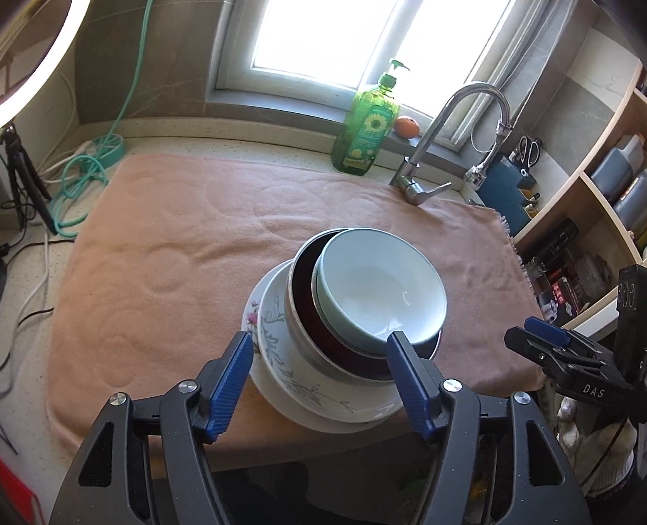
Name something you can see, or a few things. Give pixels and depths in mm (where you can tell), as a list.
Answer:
- flowered plate [251, 315]
- white bowl [279, 350]: 219 mm
- dark-lined metal bowl [302, 280]: 182 mm
- peach towel [180, 242]: 283 mm
- pale blue bowl [379, 292]: 198 mm

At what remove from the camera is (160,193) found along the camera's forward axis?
31.4 cm

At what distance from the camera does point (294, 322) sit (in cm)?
16.8

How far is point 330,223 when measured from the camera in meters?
0.385

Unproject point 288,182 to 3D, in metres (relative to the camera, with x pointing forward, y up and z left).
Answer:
(0.419, 0.137, 0.060)

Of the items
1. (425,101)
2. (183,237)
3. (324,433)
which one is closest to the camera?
(324,433)

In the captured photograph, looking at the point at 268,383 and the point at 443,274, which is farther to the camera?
the point at 443,274

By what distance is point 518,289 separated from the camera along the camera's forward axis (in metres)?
0.483

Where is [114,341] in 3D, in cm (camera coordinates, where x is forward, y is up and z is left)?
(19.0, -8.0, 21.8)

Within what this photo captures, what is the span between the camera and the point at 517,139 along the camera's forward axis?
0.536m

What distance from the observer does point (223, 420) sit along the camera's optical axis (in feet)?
0.240

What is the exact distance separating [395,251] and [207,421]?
0.196 m

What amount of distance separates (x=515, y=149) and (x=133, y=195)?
93.9cm

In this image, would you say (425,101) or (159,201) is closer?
(159,201)

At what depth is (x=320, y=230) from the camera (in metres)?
0.368

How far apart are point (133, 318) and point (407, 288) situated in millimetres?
276

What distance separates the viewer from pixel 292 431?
0.208 metres

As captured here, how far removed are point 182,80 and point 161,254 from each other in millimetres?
398
